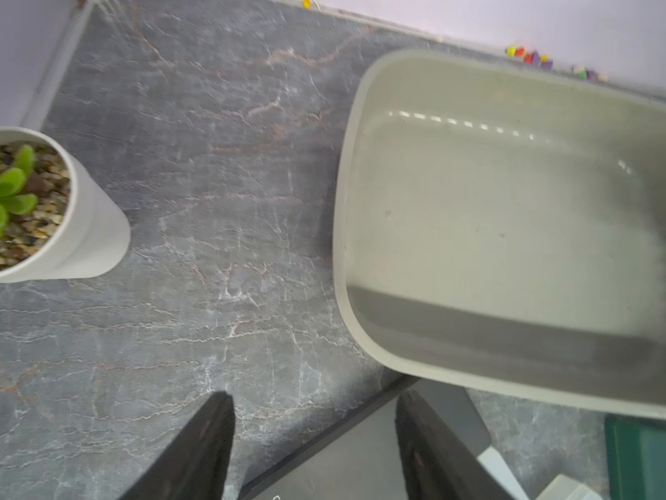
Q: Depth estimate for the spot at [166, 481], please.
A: 5.9 cm.
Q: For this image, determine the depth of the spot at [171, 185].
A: 25.9 cm.
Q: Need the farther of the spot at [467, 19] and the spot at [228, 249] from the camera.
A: The spot at [467, 19].
